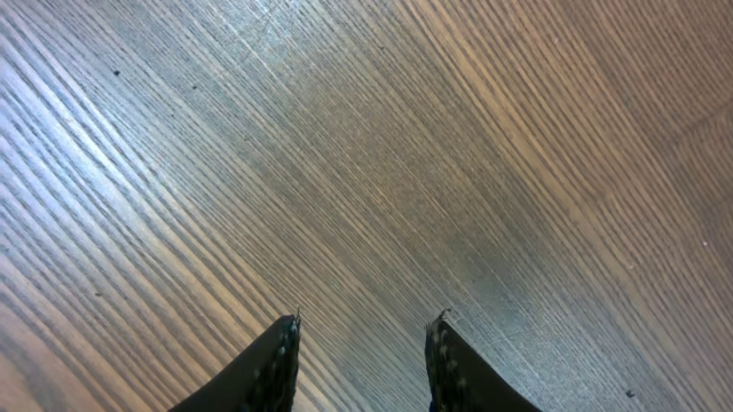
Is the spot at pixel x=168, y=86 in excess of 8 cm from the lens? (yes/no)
yes
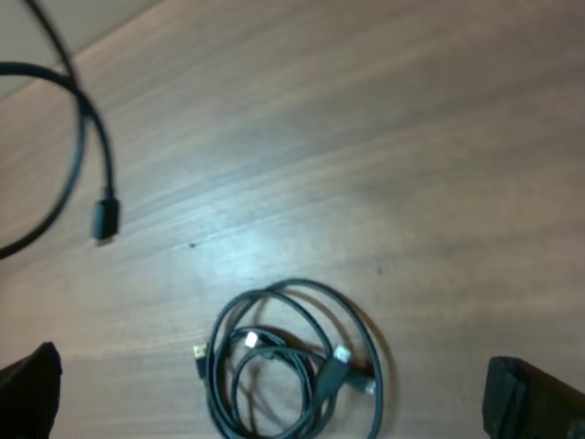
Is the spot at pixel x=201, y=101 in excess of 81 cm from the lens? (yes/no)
no
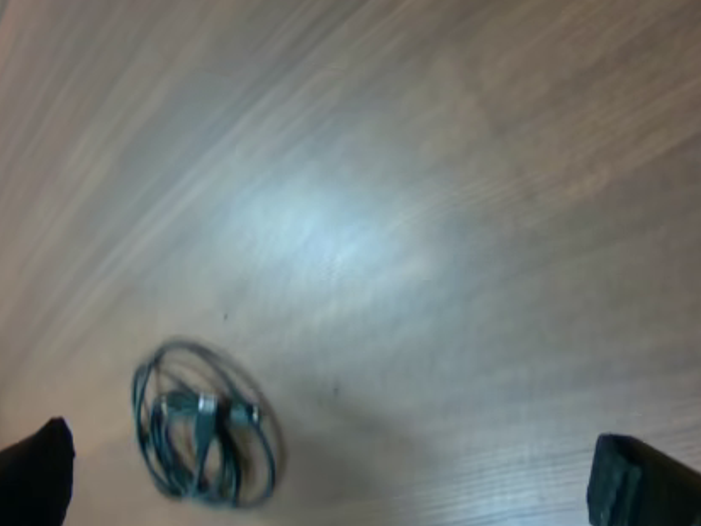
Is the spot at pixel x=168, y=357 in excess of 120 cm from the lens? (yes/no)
no
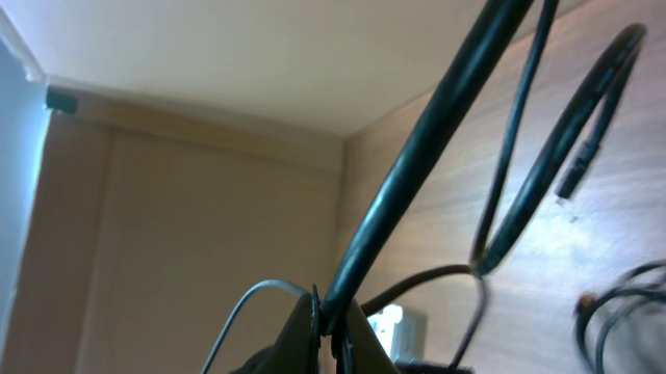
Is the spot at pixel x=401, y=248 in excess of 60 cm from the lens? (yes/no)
yes
